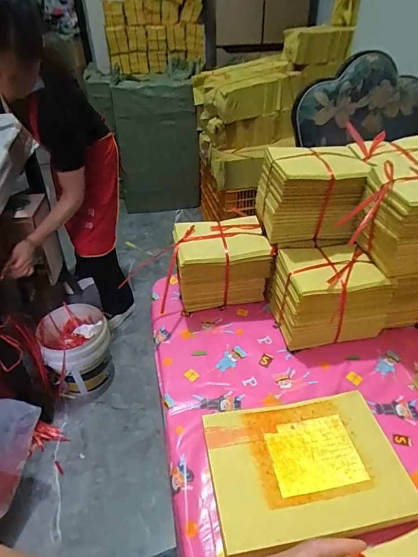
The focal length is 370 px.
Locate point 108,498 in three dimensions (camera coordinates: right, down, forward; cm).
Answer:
(-31.3, 68.6, 116.0)

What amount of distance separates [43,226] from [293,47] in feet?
5.359

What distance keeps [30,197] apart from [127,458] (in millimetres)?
983

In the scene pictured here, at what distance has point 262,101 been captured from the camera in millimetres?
1757

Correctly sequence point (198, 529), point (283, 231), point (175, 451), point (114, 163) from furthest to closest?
1. point (114, 163)
2. point (283, 231)
3. point (175, 451)
4. point (198, 529)

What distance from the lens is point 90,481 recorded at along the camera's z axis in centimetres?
118.7

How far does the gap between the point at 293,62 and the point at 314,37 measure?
0.149 metres

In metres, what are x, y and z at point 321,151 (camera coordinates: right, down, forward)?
(0.196, -0.221, 0.648)

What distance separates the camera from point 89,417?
137.7 centimetres

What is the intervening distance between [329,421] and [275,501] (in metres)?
0.133

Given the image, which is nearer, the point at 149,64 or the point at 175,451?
the point at 175,451

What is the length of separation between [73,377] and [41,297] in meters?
0.712

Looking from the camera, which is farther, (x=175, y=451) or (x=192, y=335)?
(x=192, y=335)

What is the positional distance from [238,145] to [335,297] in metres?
1.489

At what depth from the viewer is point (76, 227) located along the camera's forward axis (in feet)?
5.094

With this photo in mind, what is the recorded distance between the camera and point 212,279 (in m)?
0.663

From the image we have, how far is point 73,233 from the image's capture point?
5.077 ft

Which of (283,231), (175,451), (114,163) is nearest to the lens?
(175,451)

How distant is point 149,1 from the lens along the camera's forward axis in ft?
6.785

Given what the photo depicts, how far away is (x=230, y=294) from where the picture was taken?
2.276 ft

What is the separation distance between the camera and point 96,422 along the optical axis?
1368 millimetres

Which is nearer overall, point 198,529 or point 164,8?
point 198,529

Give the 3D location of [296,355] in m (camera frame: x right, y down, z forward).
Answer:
(0.148, 0.130, 0.626)
